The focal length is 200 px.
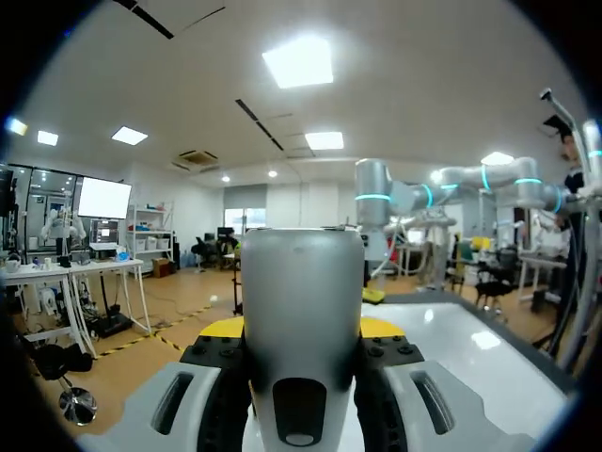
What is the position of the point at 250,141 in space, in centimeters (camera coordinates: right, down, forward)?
(-98.3, -163.2, 320.2)

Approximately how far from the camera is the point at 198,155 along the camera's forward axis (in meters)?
3.504

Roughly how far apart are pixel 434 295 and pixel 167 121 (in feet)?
11.593

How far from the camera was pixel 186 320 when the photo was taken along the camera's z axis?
1824mm

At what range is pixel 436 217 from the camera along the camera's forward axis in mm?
1762

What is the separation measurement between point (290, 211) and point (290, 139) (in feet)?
7.668

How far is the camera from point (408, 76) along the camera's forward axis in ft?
4.599

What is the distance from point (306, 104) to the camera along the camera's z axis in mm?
2173

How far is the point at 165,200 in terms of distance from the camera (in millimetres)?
3999

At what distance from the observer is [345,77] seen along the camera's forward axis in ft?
5.318

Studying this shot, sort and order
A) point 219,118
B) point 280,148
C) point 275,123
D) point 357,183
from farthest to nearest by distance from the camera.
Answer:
point 280,148 → point 275,123 → point 219,118 → point 357,183

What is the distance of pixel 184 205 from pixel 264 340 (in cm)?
556.6

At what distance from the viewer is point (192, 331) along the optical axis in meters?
1.609

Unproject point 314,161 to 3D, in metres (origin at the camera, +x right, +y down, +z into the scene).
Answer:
(0.186, -1.503, 3.996)

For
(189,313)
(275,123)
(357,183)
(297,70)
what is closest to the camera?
(357,183)

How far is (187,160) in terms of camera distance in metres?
3.664

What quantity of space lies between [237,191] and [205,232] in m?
1.508

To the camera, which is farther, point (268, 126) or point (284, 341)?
point (268, 126)

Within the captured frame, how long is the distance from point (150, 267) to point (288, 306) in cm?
484.6

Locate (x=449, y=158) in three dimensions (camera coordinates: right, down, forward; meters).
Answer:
(2.952, -1.535, 3.116)

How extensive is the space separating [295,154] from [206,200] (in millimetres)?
3076

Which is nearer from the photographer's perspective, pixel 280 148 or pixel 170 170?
pixel 280 148

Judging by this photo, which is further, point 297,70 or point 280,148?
point 280,148
